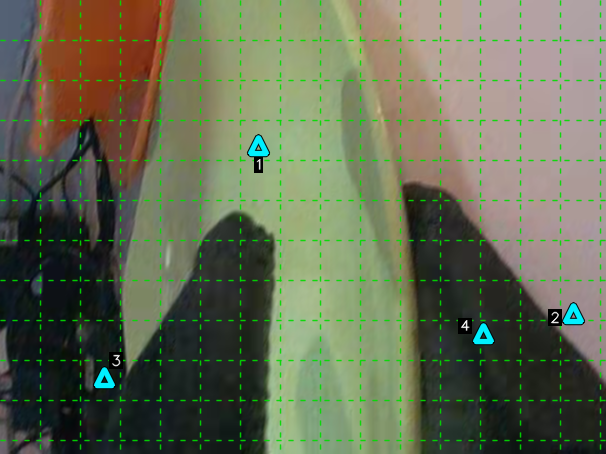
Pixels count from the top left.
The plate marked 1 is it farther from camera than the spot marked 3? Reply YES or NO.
NO.

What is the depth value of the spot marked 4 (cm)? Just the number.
7.0

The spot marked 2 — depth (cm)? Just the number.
7.9

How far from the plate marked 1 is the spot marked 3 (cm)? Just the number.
31.3

